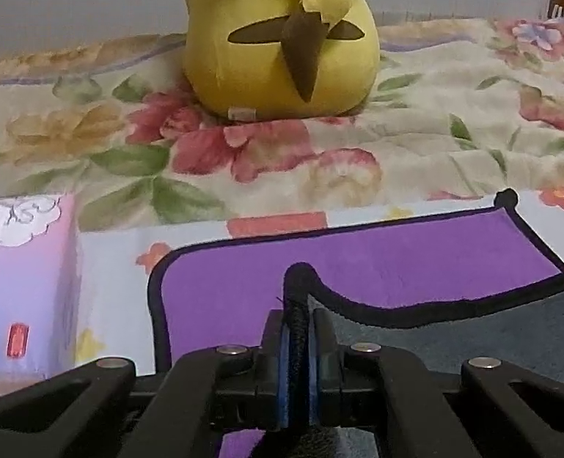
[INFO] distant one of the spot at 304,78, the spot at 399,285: the spot at 304,78
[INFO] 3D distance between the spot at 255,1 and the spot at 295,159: 0.177 m
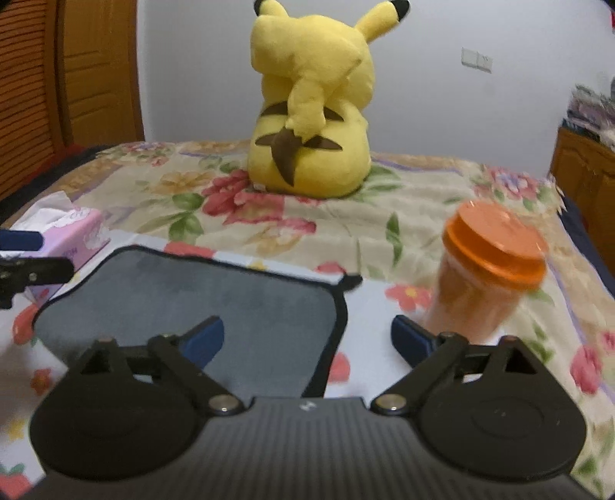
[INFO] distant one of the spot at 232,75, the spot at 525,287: the spot at 232,75
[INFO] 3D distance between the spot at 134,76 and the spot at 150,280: 1.774 m
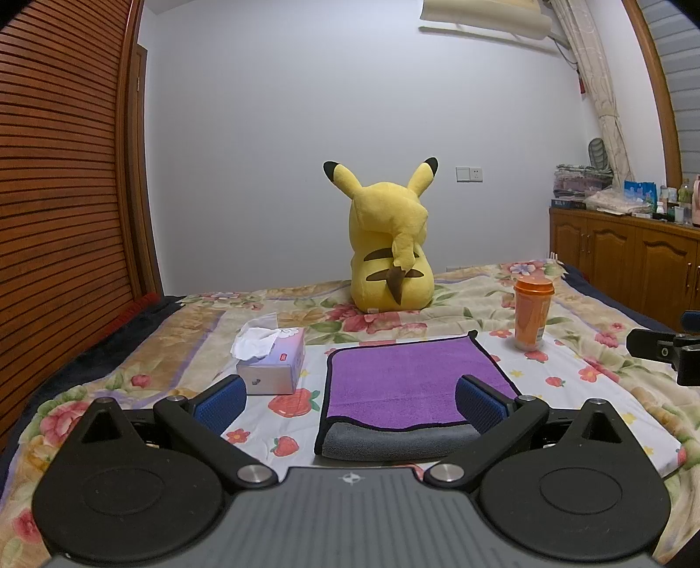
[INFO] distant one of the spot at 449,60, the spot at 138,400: the spot at 449,60
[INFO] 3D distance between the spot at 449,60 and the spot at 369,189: 1.488 m
